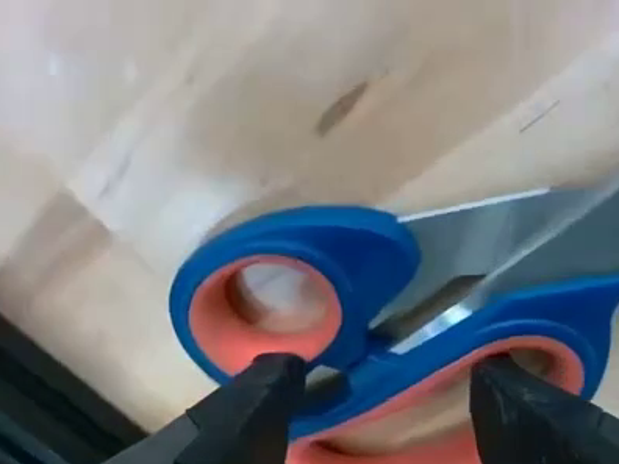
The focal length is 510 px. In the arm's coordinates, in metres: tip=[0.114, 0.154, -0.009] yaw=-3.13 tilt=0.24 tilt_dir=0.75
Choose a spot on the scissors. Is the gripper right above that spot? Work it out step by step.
Scissors: at (399, 338)
Going straight down, the gripper lands at: (384, 374)
Gap right in the image ≈ 0.002 m
Gap up in the image ≈ 0.011 m
Image right, in the arm's axes = (cos(yaw), sin(yaw)) = (cos(-3.13), sin(-3.13)) = (-1.000, -0.012)
Image up, in the arm's axes = (-sin(yaw), cos(yaw)) = (0.012, -1.000)
Move = gap right * image right + gap up * image up = 0.002 * (-1.000, -0.012) + 0.011 * (0.012, -1.000) = (-0.002, -0.011) m
Goal = tip + move = (0.114, 0.154) + (-0.002, -0.011) = (0.112, 0.143) m
Length of the move = sqrt((-0.002)^2 + (-0.011)^2) = 0.011 m
Lined up (within 0.02 m)? 0.011 < 0.02, so yes
